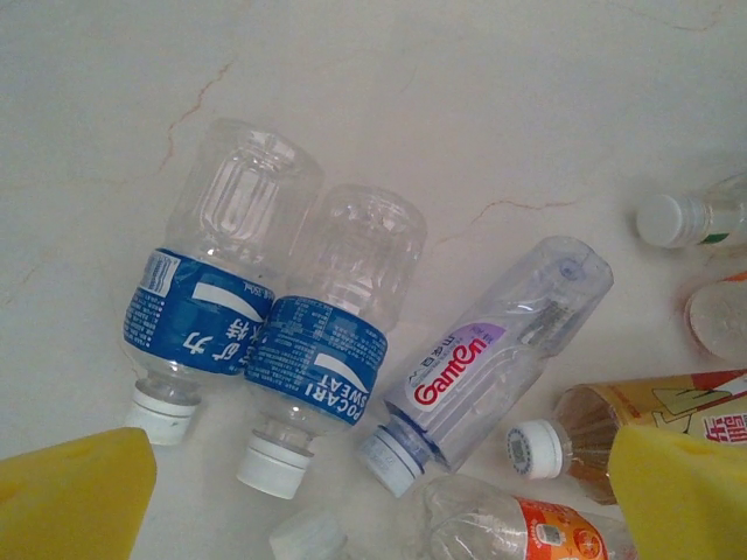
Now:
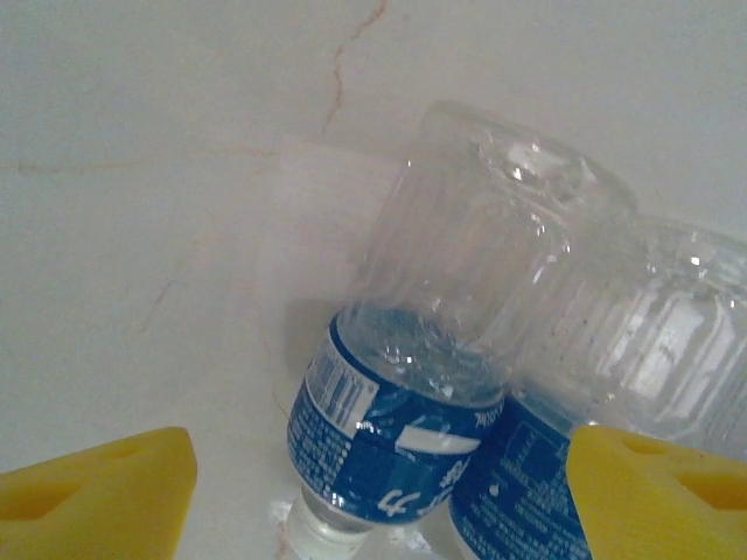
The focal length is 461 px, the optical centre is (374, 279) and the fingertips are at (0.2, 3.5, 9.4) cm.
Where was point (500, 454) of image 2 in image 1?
[269, 321]
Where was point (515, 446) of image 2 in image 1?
[276, 311]
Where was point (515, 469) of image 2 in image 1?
[275, 323]
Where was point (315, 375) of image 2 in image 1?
[143, 274]
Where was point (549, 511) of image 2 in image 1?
[292, 334]
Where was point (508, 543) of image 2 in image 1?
[271, 361]
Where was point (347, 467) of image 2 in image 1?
[162, 318]
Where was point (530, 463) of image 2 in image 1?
[282, 315]
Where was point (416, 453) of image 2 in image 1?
[205, 302]
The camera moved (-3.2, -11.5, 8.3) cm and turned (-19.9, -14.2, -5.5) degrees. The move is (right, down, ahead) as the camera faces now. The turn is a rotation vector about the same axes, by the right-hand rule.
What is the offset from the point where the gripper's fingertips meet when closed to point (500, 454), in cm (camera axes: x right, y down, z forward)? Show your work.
In image 1: (269, 321)
Lens distortion: small
With the camera's turn undone = (269, 321) rotated by (19.9, 14.2, 5.5) degrees = (389, 154)
Shift in y = 154 - 454 = -300 px
Pixels from centre = 154 - 279 = -125 px
Depth = (focal length * move down - pixels from centre * move ahead) / shift = (461 * (-11.5) - (-125) * 8.3) / (-300) = (-5301.5 - (-1037.5)) / (-300) = -4264 / (-300) = 14.2 cm
Right of the camera = (x - centre x) * depth / focal length = (500 - 374) * 14.2 / 461 = 3.9 cm
Down from the camera = (y - centre y) * depth / focal length = (454 - 279) * 14.2 / 461 = 5.4 cm
Offset = (right, down, depth) - fingertips = (3.9, 5.4, 14.2) - (0.2, 3.5, 9.4) = (3.7, 1.9, 4.8) cm
Is that point where the fingertips would close? no
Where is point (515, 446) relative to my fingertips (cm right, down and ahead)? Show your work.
In image 1: (276, 311)
Lens distortion: small
With the camera's turn undone = (276, 311) rotated by (19.9, 14.2, 5.5) degrees = (396, 144)
Shift in y = 144 - 446 = -302 px
Pixels from centre = 144 - 279 = -135 px
Depth = (focal length * move down - pixels from centre * move ahead) / shift = (461 * (-11.5) - (-135) * 8.3) / (-302) = (-5301.5 - (-1120.5)) / (-302) = -4181 / (-302) = 13.8 cm
Right of the camera = (x - centre x) * depth / focal length = (515 - 374) * 13.8 / 461 = 4.2 cm
Down from the camera = (y - centre y) * depth / focal length = (446 - 279) * 13.8 / 461 = 5.0 cm
Offset = (right, down, depth) - fingertips = (4.2, 5.0, 13.8) - (0.2, 3.5, 9.4) = (4.0, 1.5, 4.4) cm
Is that point where the fingertips would close? no
